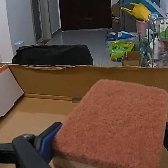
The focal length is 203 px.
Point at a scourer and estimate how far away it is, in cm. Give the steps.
Pixel: (117, 125)
Edges: (61, 125), (164, 135)
Span in the image = √((164 - 61)² + (135 - 125)²) = 103 px
True span ≈ 6.4 cm
Distance = focal length × true span / span in the image = 203 × 6.4 / 103 = 12.6 cm
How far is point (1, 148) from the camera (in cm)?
8.2
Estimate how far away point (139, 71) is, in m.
0.32
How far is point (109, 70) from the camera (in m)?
0.33
